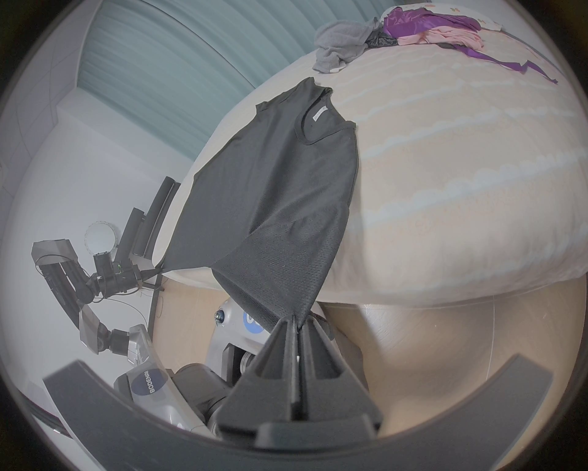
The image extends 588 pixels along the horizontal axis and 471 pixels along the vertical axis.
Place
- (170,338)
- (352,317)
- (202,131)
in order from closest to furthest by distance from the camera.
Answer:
1. (352,317)
2. (170,338)
3. (202,131)

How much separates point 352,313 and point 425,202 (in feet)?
1.55

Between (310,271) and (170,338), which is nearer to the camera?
(310,271)

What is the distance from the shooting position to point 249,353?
0.41 m

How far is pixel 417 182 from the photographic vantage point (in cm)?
11.0

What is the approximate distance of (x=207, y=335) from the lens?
88.2 cm

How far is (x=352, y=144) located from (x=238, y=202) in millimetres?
205

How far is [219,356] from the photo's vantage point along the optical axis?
0.40m

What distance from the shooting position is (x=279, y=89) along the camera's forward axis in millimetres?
484

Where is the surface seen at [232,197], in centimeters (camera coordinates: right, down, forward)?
(-12.0, -7.4, 29.5)

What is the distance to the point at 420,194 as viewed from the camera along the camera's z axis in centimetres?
10.5

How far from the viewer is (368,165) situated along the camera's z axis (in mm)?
146

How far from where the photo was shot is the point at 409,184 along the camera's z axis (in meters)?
0.11

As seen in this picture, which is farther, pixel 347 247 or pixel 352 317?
pixel 352 317

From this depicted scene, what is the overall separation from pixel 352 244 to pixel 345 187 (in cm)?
5.3

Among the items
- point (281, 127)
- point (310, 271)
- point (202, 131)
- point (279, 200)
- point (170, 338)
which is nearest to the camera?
point (310, 271)

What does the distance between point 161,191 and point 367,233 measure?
2.67m

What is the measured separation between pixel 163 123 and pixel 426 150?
2777mm

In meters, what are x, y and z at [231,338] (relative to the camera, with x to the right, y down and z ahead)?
(-0.179, 0.294, 0.391)

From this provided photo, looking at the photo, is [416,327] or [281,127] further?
[416,327]

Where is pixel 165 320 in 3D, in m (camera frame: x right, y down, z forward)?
(-1.504, 0.995, 1.414)

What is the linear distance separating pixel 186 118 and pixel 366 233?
2.51 meters

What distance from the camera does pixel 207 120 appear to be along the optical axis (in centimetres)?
157.6
